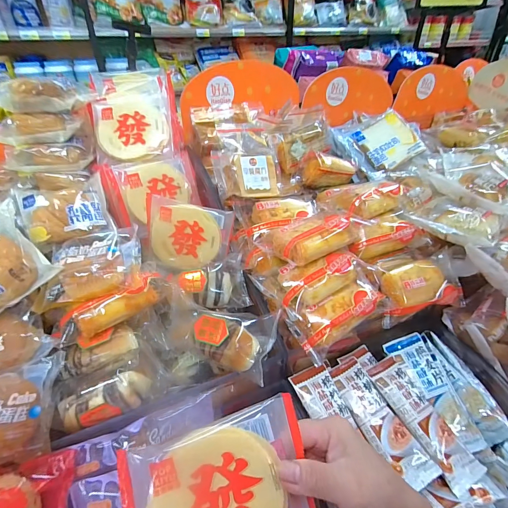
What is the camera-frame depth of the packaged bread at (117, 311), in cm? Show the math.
Edge pixels: (60, 339), (170, 284)
True size across the view ≈ 16.1 cm
Apparent size = sqrt((170 - 60)^2 + (339 - 284)^2) = 123 px
Focal length ≈ 310 px
Distance = focal length * true size / apparent size = 310 * 16.1 / 123 = 40.6 cm
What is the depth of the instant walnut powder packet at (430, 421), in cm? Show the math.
Edge pixels: (378, 362), (472, 484)
True size across the view ≈ 20.8 cm
Apparent size = sqrt((472 - 378)^2 + (484 - 362)^2) = 154 px
Distance = focal length * true size / apparent size = 310 * 20.8 / 154 = 41.9 cm
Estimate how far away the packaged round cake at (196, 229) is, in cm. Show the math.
Edge pixels: (149, 233), (231, 233)
True size across the view ≈ 13.3 cm
Apparent size = 231 - 149 = 82 px
Distance = focal length * true size / apparent size = 310 * 13.3 / 82 = 50.3 cm
